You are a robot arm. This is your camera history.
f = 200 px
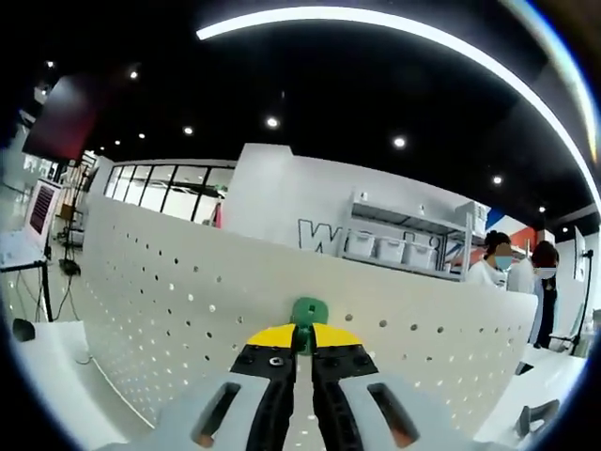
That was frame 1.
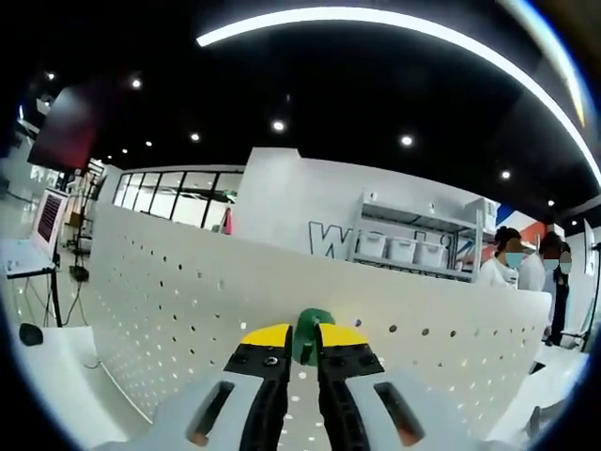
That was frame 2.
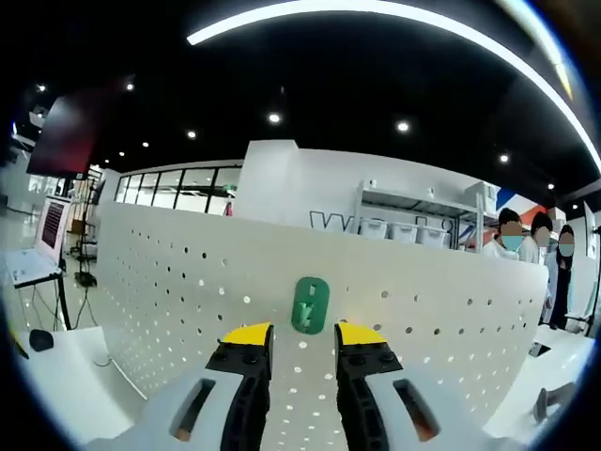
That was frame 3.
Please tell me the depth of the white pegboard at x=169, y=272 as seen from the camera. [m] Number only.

0.17

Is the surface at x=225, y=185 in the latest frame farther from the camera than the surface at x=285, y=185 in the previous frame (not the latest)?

yes

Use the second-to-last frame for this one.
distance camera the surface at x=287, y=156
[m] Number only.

2.69

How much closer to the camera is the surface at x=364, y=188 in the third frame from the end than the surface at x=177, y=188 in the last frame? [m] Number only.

1.23

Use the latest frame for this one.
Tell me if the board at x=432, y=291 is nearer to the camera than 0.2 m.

yes

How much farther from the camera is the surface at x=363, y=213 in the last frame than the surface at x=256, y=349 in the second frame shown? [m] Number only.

2.40

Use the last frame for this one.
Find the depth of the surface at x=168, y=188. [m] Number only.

3.90

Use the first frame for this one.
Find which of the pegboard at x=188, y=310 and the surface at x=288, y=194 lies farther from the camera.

surface at x=288, y=194

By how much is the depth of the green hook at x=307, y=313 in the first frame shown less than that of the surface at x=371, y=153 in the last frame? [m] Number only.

2.55

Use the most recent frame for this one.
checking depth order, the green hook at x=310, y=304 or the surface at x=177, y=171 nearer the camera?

green hook at x=310, y=304

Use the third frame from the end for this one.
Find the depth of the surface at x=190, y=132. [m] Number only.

2.74

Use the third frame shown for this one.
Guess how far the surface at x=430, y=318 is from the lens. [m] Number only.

0.12

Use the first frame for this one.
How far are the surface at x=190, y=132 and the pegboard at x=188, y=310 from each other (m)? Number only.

3.70

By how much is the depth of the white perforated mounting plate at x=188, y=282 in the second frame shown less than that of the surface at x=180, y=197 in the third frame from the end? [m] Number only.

3.39

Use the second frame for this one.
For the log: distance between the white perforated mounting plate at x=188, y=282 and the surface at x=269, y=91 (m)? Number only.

2.72

